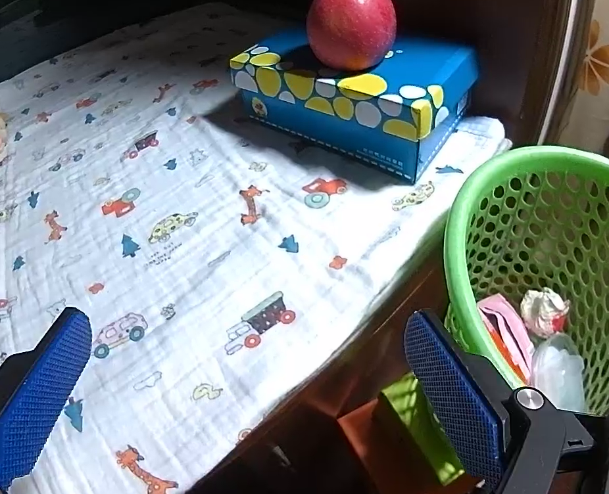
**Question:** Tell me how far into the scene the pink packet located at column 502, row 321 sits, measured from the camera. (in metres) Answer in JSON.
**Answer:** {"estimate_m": 0.377}

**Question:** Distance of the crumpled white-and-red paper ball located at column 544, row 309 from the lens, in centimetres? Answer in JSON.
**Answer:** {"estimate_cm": 37.3}

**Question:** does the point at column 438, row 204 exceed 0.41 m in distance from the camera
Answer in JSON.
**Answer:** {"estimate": false}

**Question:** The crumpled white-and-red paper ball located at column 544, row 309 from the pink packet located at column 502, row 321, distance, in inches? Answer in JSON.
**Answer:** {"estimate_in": 2.1}

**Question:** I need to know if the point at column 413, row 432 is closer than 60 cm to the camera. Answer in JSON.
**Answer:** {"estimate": true}

